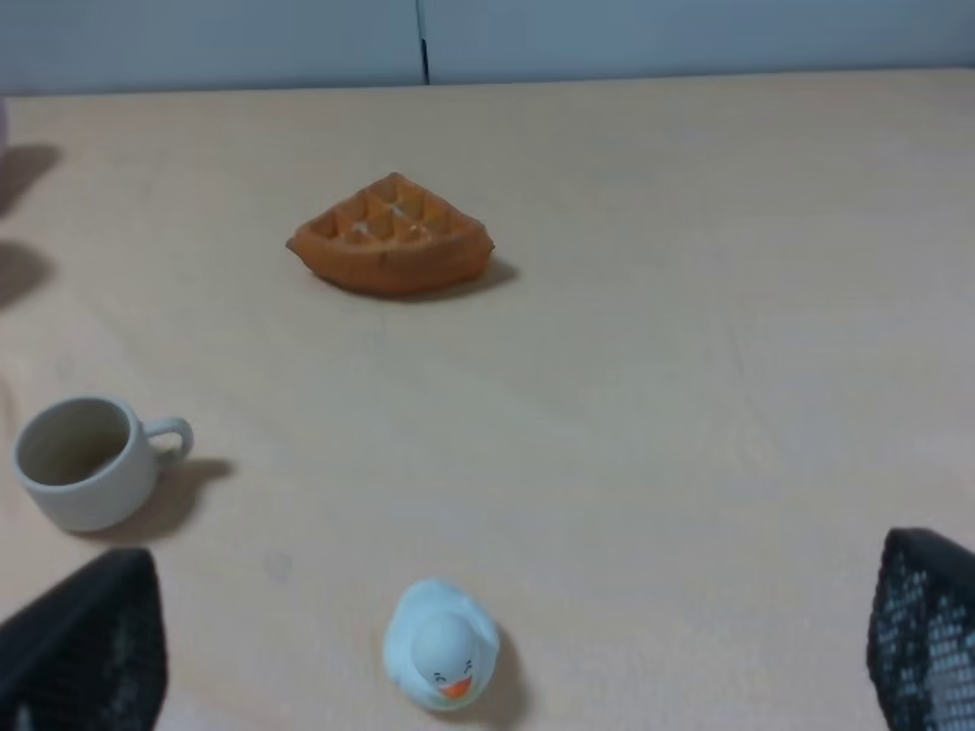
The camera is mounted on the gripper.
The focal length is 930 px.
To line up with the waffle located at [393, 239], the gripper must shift left.
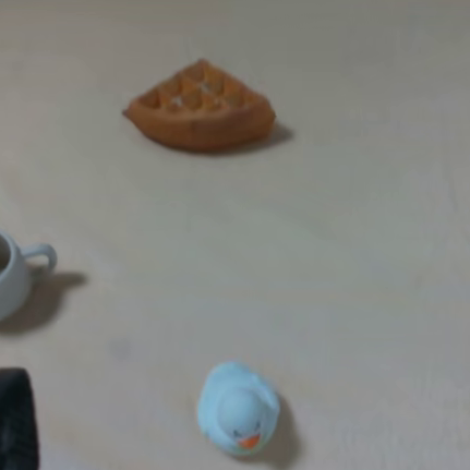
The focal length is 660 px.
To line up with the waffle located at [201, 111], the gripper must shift left.
